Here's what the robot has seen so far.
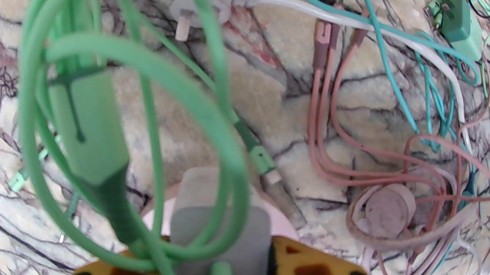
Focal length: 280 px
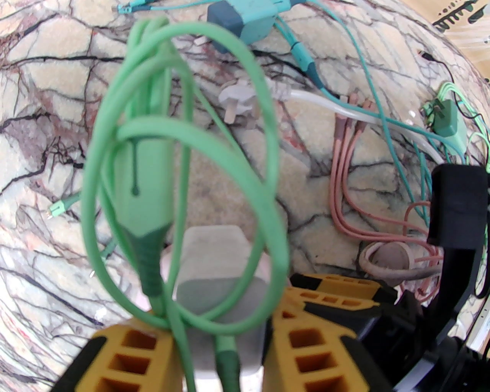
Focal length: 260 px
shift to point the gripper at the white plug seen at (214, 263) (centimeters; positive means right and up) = 0.2, 2.0
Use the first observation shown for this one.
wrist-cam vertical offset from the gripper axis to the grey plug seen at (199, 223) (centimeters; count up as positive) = 1.7
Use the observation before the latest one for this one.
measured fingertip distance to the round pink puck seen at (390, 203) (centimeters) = 13.0
